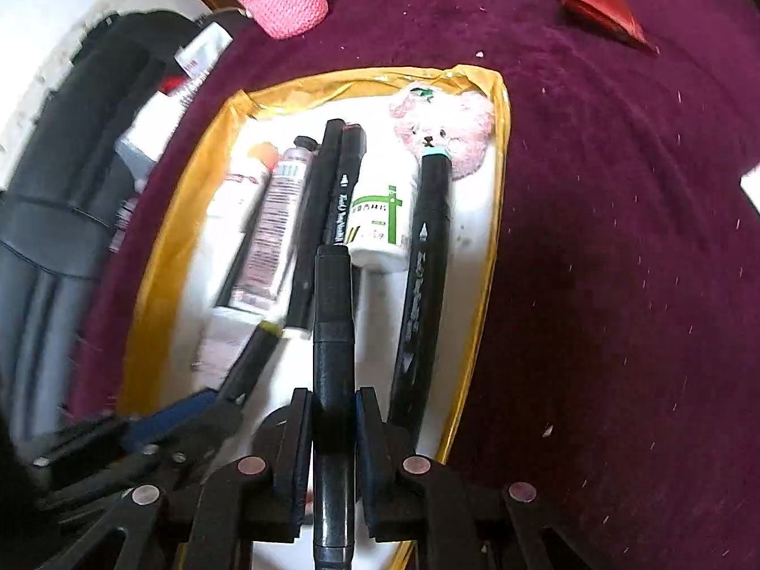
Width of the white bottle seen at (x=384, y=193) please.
Around 2.9 cm, I'd say.
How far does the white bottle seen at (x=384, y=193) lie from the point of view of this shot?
About 15.0 cm from the camera.
